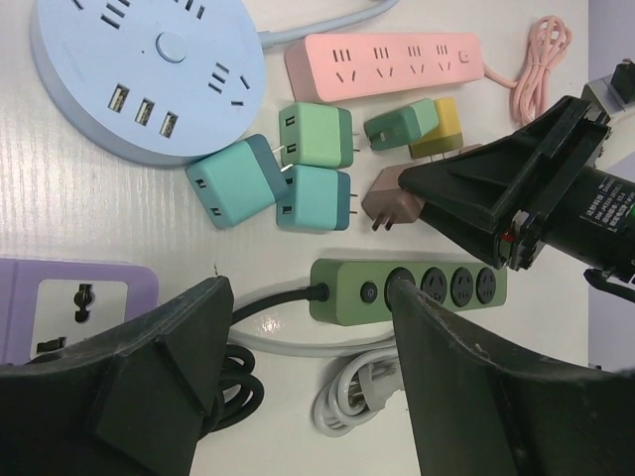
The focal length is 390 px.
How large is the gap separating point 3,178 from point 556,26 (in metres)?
0.616

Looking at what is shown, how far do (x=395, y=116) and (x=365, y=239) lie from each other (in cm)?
9.8

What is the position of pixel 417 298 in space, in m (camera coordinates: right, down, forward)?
(0.028, 0.017, 0.115)

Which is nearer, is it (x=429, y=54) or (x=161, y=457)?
(x=161, y=457)

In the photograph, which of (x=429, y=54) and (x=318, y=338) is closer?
(x=318, y=338)

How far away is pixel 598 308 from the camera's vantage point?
69.0 cm

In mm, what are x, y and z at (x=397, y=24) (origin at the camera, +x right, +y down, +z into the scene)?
(67, -194, 343)

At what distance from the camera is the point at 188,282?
225 millimetres

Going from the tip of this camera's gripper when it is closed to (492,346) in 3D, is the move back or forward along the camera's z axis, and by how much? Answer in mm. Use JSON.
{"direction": "back", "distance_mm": 68}

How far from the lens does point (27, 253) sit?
177 millimetres

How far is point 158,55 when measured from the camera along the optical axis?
185mm

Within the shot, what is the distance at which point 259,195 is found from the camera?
0.736 feet

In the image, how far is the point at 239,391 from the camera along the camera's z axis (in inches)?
8.87

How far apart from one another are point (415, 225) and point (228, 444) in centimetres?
23.5

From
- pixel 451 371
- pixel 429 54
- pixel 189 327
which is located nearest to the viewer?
pixel 451 371

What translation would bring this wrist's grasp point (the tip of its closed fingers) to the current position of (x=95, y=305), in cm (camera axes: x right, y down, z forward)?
(-9.4, 1.2, 1.9)

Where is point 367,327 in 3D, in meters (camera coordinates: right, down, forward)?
(0.038, 0.071, 0.321)

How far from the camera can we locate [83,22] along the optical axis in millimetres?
166

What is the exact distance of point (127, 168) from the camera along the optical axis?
0.203 m

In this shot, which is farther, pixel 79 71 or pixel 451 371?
pixel 79 71

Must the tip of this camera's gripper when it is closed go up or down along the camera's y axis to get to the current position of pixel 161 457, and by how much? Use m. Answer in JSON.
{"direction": "down", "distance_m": 0.033}

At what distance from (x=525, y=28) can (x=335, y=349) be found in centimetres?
50.0

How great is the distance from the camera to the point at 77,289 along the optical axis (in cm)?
16.4

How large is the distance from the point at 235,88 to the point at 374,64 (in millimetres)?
121

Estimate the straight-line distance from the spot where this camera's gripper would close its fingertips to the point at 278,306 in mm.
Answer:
121

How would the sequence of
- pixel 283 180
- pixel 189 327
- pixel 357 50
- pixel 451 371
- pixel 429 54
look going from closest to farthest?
pixel 451 371 → pixel 189 327 → pixel 283 180 → pixel 357 50 → pixel 429 54

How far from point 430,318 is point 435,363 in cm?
1.3
